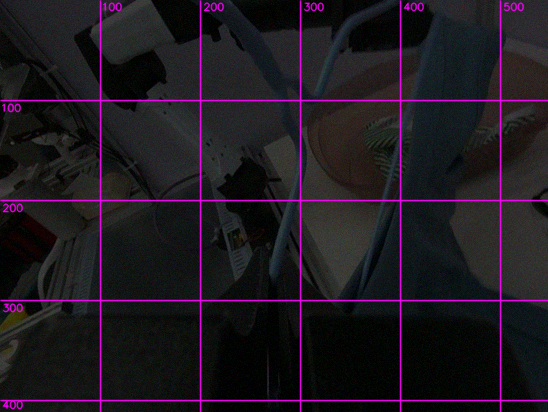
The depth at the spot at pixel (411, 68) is 75.4 centimeters.
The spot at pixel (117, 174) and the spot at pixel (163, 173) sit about 15.2 centimeters from each other.
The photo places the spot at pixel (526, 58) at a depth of 60.3 centimeters.
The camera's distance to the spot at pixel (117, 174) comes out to 94.8 centimeters.
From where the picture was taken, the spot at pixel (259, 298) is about 8.8 centimeters away.
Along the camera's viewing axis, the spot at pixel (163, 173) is 90.7 centimeters out.
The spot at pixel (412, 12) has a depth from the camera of 29.1 centimeters.
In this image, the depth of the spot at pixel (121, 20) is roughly 40.7 centimeters.
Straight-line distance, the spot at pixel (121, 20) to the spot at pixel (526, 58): 67.5 centimeters.
